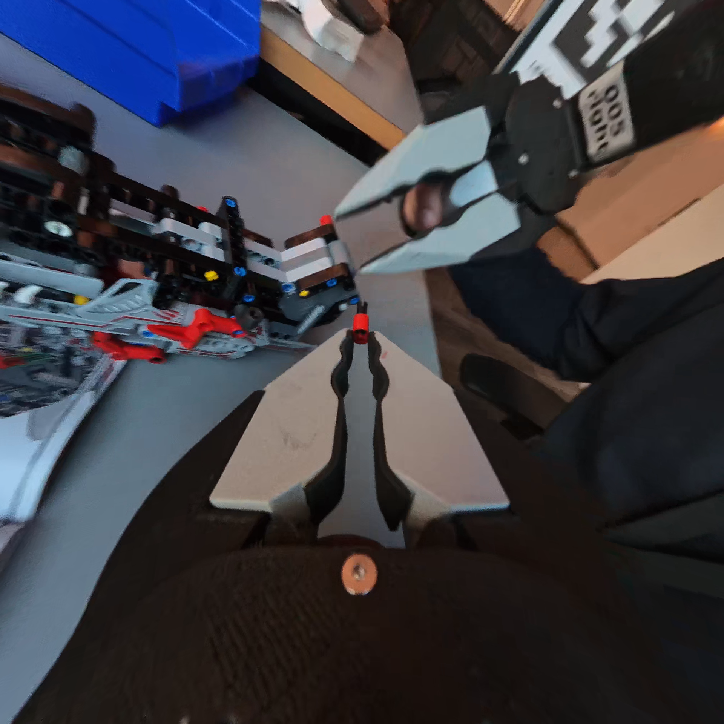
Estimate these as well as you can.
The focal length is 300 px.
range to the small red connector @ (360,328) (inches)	6
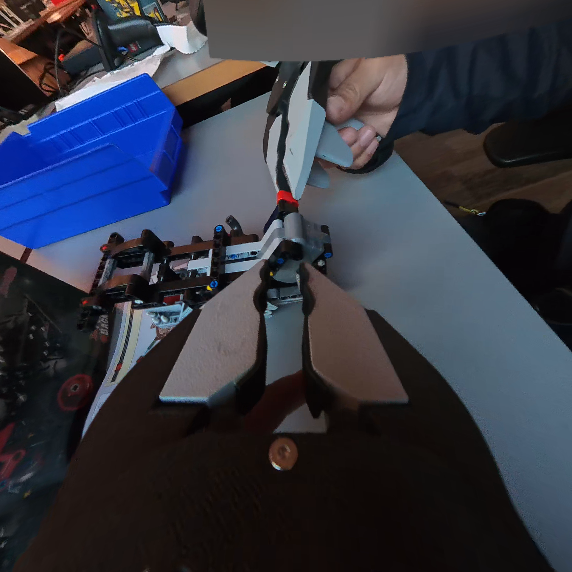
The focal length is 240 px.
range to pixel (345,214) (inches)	10
